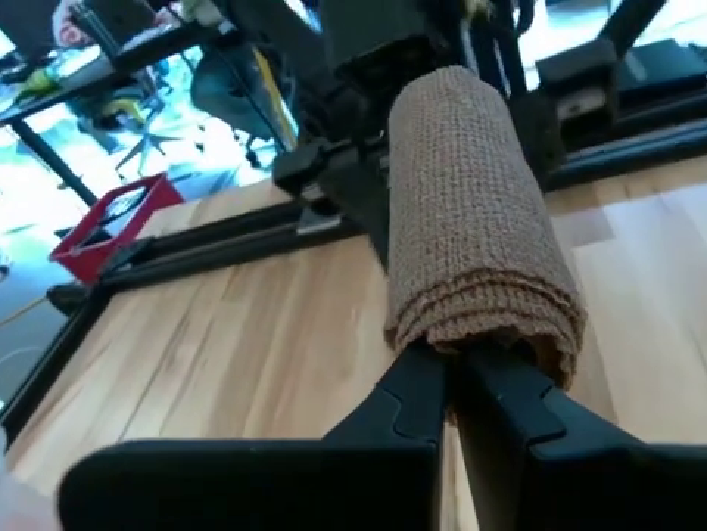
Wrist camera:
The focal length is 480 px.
Query: If I drew a straight line from point (125, 313) to the brown bandage @ (475, 221), how long would it be, in centimeters? Round it.
Result: 55 centimetres.
Query: Which is further into the scene, the brown bandage @ (475, 221) or point (27, 491)?
Result: Point (27, 491).
Query: i need the depth for point (180, 307)
Report lengths in centimeters. Round it.
Result: 54 centimetres.
Query: Nearer to camera: point (286, 390), or point (394, 375)?
Result: Point (394, 375).
Query: Quick one: depth of point (125, 313), in centimeters? Round it.
Result: 57 centimetres.
Query: Order point (691, 400) and point (190, 263) by distance to the camera: which is closest?
Result: Point (691, 400).
